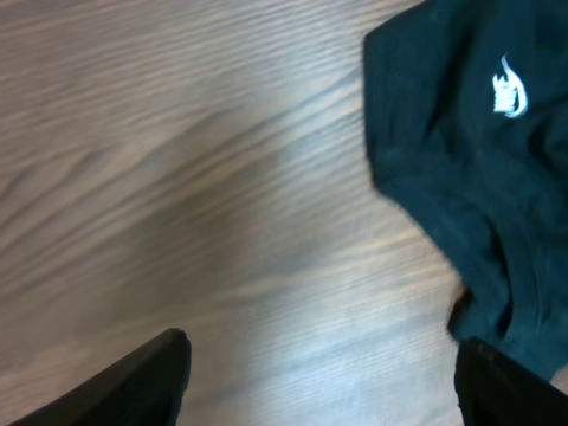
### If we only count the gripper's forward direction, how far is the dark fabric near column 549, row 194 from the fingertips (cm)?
Around 17.8 cm to go.

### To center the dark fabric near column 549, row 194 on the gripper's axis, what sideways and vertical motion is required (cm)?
Shift 15.8 cm right and 3.4 cm down.

